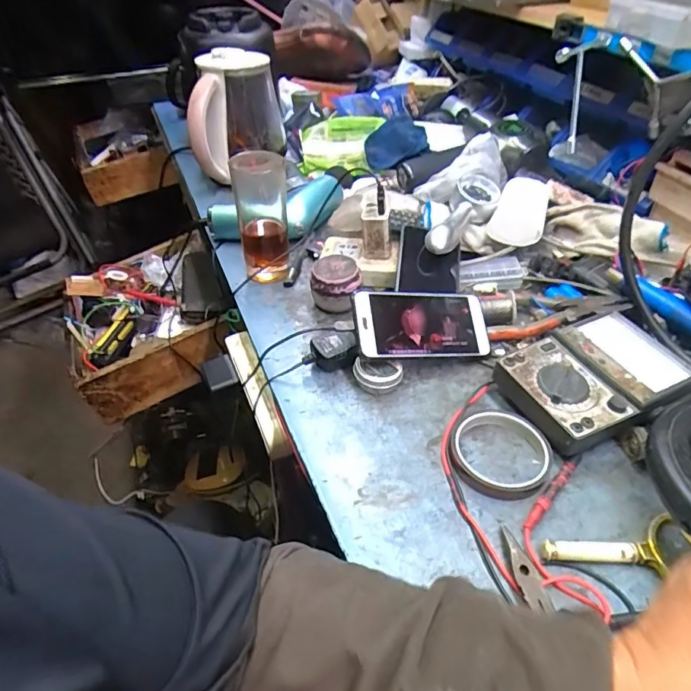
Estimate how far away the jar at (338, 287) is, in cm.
61.5
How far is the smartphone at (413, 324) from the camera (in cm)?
54.3
